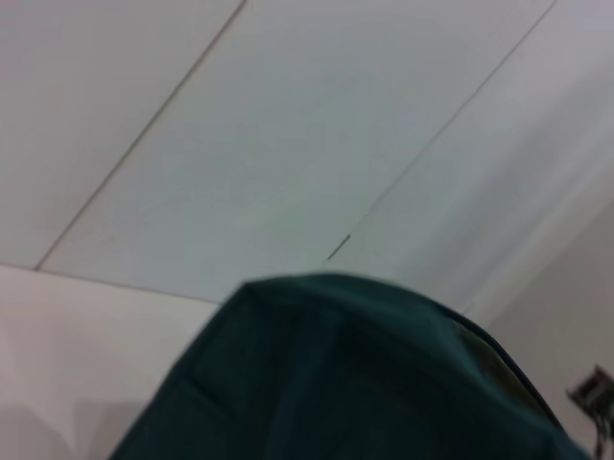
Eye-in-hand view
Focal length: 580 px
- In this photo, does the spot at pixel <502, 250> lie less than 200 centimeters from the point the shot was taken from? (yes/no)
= yes
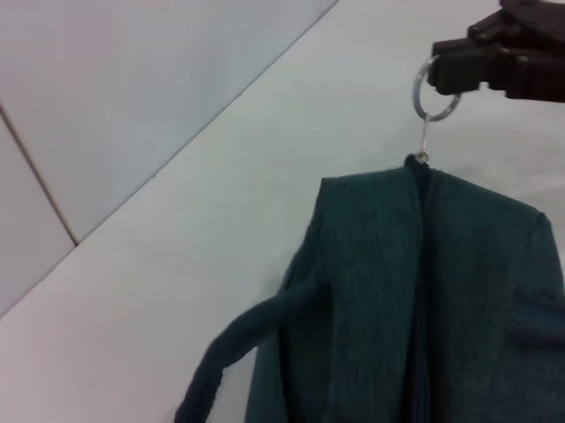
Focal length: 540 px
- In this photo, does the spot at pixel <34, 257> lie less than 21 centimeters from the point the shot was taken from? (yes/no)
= no
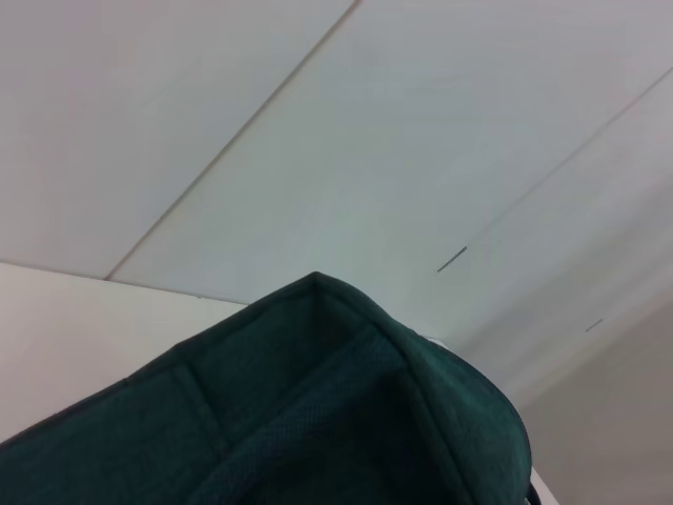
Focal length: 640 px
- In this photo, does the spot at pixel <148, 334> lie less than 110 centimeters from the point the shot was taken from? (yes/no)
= yes
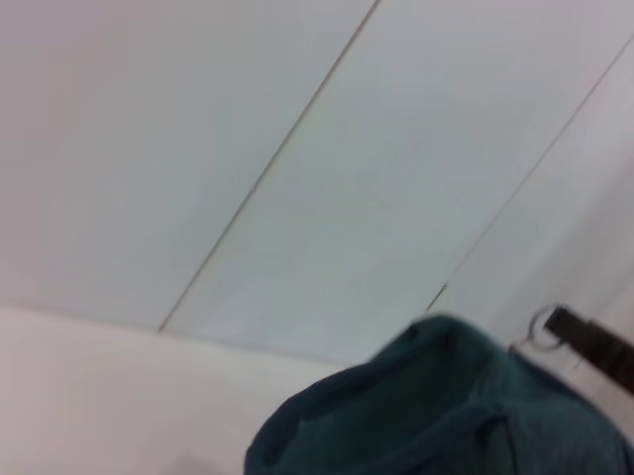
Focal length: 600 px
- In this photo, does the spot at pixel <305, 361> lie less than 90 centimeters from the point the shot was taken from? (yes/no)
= yes
